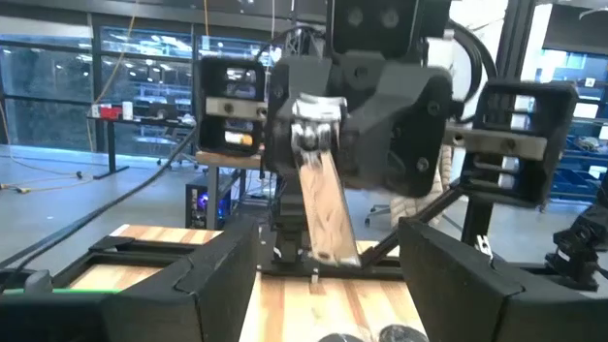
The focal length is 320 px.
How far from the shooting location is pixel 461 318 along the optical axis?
0.232ft

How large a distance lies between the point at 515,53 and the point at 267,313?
598mm

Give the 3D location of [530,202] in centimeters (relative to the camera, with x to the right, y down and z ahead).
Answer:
(10.7, 1.5, 14.5)

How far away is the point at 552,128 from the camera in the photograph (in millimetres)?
138

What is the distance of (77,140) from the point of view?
14.637 feet

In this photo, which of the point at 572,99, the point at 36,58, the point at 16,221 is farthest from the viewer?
the point at 36,58

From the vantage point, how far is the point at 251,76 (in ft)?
0.607

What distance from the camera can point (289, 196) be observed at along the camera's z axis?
566mm

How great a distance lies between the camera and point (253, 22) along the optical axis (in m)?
4.199

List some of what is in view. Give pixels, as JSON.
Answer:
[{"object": "thin silver tube", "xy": [322, 205]}]

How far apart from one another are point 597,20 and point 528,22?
5.256 meters

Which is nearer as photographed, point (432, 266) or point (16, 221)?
point (432, 266)

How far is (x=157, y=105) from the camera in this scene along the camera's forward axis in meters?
4.099

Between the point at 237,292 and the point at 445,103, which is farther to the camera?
the point at 445,103

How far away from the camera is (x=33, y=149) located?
445.4cm

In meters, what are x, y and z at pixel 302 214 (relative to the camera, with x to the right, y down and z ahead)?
(-0.004, 0.081, 0.580)

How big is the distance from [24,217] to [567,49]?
6496 millimetres

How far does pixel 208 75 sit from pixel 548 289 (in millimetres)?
178
